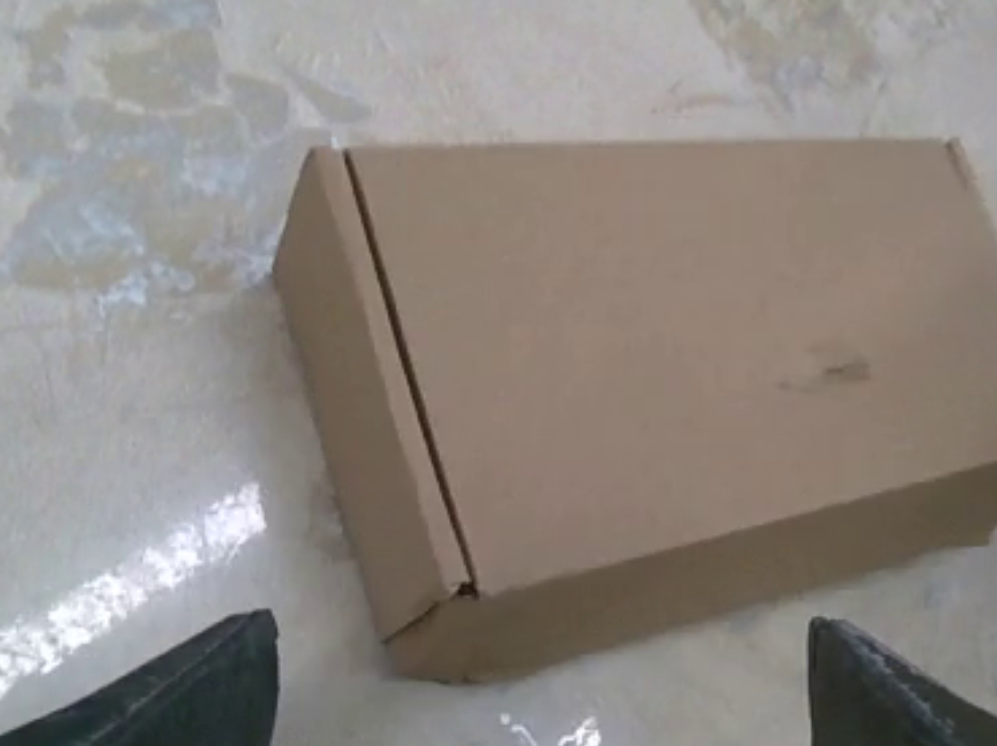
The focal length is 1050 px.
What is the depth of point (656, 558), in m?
0.206
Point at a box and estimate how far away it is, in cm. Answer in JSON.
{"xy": [637, 391], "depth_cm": 21.3}
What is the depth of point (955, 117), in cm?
39.0
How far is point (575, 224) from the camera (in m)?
0.220
